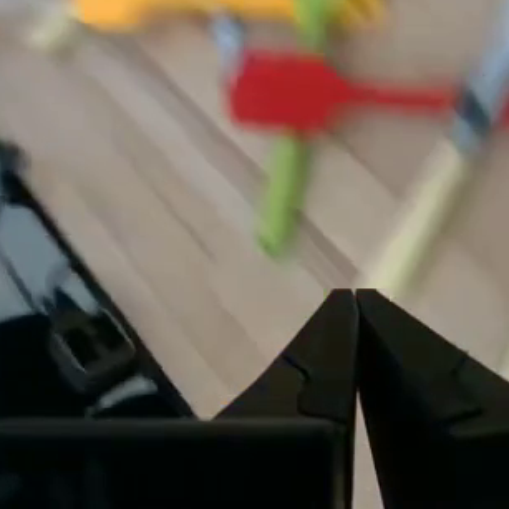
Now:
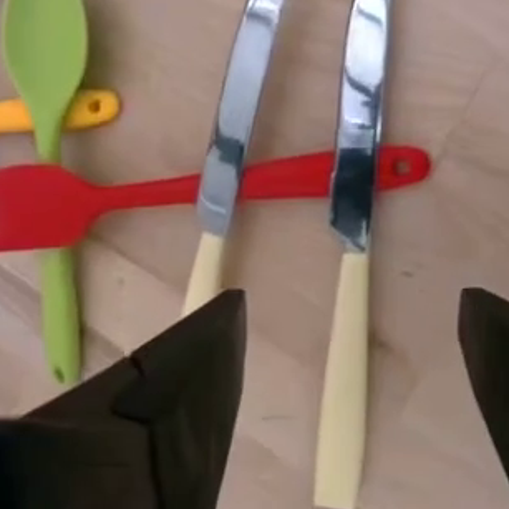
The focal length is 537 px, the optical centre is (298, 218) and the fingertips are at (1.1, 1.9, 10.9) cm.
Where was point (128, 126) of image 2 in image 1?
[386, 25]
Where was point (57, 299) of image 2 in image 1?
[280, 181]
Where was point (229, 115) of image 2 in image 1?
out of view
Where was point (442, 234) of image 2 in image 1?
out of view
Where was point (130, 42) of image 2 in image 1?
out of view
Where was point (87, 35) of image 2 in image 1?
out of view
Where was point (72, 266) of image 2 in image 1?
[300, 154]
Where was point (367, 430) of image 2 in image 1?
out of view
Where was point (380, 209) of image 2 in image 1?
out of view
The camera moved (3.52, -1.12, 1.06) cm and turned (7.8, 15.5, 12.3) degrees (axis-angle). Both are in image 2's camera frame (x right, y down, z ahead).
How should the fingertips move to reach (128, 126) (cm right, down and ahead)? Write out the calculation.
In image 1: (386, 25)
Lens distortion: small
Without the rotation = (386, 25) rotated by (-7.8, -15.5, -12.3) degrees = (206, 105)
Parallax in x = 206 − 128 = 78 px
Pixels from centre = 206 − 298 = -92 px
Depth = (focal length × move right − pixels from centre × move ahead) ÷ parallax = (537 × 3.52 − (-92) × 1.06) ÷ 78 = (1890.24 − (-97.52)) ÷ 78 = 1987.76 ÷ 78 = 25.5 cm
Right of the camera = (x − centre x) × depth ÷ focal length = (128 − 298) × 25.5 ÷ 537 = -8.1 cm
Down from the camera = (y − centre y) × depth ÷ focal length = (126 − 218) × 25.5 ÷ 537 = -4.4 cm
Offset = (right, down, depth) − fingertips = (-8.1, -4.4, 25.5) − (1.1, 1.9, 10.9) = (-9.2, -6.3, 14.6) cm
Between the fingers? no
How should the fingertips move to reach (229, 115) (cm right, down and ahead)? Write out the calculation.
In image 1: out of view, so can't triangulate
Depth by eye ≈ 21.3 cm
Right of the camera = (x − centre x) × depth ÷ focal length = (229 − 298) × 21.3 ÷ 537 = -2.7 cm
Down from the camera = (y − centre y) × depth ÷ focal length = (115 − 218) × 21.3 ÷ 537 = -4.1 cm
Offset = (right, down, depth) − fingertips = (-2.7, -4.1, 21.3) − (1.1, 1.9, 10.9) = (-3.8, -6.0, 10.4) cm
Between the fingers? no
